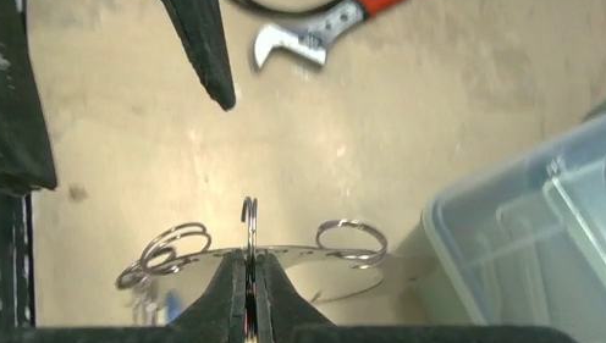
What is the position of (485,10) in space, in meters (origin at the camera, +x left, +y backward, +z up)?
(-0.193, -0.572, 0.172)

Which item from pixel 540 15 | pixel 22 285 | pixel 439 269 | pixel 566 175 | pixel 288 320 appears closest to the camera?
pixel 288 320

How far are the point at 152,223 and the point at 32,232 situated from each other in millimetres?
95

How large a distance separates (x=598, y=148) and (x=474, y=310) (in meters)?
0.12

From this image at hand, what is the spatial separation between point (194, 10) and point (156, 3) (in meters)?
0.46

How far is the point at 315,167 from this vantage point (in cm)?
47.2

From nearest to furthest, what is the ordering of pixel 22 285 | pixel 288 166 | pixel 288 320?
pixel 288 320 → pixel 22 285 → pixel 288 166

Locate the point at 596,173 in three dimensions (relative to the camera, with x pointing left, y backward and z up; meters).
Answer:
(-0.142, -0.270, -0.001)

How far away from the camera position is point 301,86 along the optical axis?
0.50 m

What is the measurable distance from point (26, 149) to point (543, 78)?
0.55 m

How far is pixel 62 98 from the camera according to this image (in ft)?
1.49

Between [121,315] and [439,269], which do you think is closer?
[439,269]

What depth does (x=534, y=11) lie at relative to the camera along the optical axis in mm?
583

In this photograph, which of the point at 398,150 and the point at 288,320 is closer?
the point at 288,320

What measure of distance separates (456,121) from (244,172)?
209 mm

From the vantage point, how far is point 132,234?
42.3 cm

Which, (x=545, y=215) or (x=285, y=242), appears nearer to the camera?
(x=545, y=215)

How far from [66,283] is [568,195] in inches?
13.69

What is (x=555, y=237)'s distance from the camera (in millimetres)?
273

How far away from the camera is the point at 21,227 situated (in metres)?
0.41

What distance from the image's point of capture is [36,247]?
40.6 cm

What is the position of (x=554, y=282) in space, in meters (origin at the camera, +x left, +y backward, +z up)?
(-0.128, -0.284, -0.057)

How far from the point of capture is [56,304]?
0.40 meters
